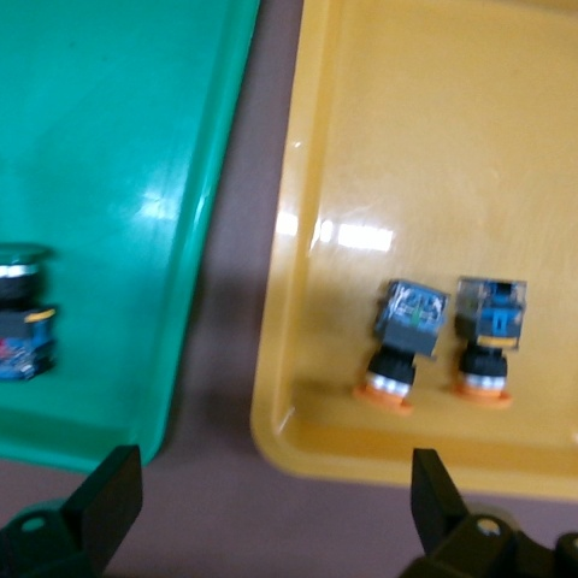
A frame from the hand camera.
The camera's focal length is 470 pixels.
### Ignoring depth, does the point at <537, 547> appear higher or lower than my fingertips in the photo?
lower

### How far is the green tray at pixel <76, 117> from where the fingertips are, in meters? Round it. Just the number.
0.24

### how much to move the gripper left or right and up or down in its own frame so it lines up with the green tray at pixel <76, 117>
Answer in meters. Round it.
left: 0.13 / up: 0.15

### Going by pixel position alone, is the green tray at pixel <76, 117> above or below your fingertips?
above

